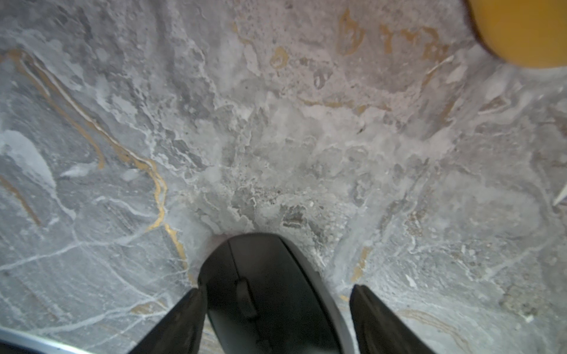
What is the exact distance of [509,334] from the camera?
14.9 centimetres

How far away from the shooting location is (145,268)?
10.5 cm

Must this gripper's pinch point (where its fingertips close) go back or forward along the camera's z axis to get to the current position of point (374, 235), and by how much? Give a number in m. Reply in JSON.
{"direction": "forward", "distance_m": 0.021}

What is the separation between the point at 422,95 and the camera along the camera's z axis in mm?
100

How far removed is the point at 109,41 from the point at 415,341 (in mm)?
151

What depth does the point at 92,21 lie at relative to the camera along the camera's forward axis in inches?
3.12

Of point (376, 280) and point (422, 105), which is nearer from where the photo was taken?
point (422, 105)

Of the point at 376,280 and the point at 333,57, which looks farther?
the point at 376,280

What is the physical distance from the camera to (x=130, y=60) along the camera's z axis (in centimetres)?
8.4

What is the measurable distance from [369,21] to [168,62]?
0.091m

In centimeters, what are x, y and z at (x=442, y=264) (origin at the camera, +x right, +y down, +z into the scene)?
(10.5, 5.0, 12.7)

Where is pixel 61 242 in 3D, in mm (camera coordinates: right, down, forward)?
(-107, 28, 97)

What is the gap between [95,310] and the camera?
0.108m

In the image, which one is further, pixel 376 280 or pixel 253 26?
pixel 376 280

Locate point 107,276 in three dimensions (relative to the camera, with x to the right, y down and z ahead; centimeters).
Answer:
(-9.0, 4.7, 10.4)

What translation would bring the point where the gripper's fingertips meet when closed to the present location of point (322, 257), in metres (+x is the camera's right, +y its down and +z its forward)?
(0.026, -0.009, 0.020)

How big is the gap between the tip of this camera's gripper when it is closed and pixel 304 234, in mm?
31

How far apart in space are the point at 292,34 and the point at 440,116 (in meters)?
0.085

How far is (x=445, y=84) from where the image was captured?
100 mm

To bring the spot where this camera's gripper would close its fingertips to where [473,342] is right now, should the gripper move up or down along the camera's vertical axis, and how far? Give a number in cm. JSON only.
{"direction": "down", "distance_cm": 6.2}

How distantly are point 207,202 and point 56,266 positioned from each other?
0.082m

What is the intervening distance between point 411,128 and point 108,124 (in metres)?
0.146

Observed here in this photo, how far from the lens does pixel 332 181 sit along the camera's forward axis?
10.6 centimetres

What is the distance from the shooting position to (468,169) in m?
0.113

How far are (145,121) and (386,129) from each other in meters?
0.116
